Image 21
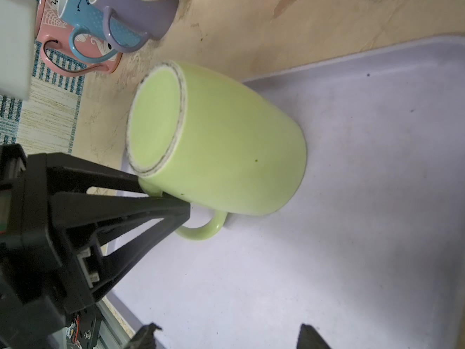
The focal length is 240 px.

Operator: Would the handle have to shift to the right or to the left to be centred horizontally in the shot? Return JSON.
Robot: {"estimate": "right"}
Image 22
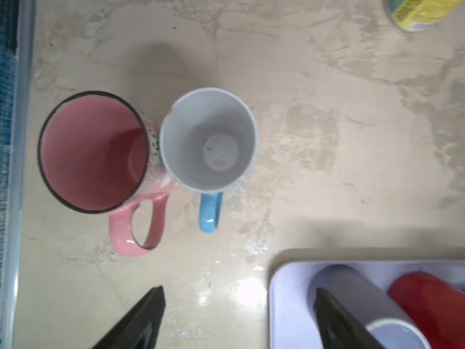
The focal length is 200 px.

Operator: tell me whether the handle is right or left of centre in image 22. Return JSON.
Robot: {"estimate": "left"}
